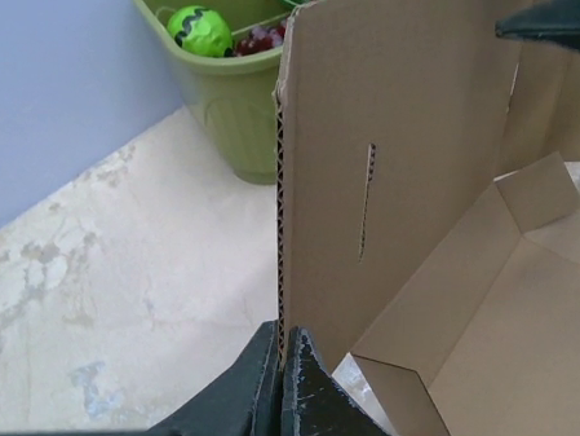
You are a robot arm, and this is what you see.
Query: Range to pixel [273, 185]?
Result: Around 57.6 centimeters
